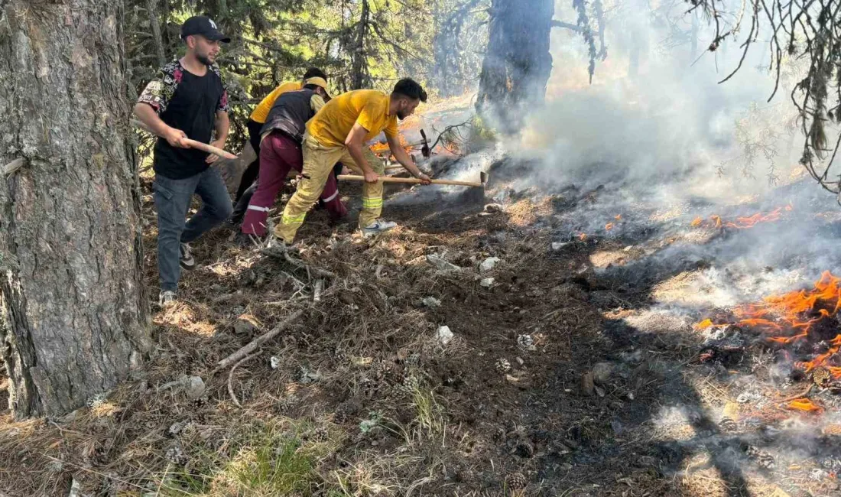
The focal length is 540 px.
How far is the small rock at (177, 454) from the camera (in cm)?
255.1
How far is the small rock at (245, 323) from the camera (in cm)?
353.3
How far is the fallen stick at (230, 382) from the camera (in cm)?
306.2
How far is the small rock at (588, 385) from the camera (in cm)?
318.0
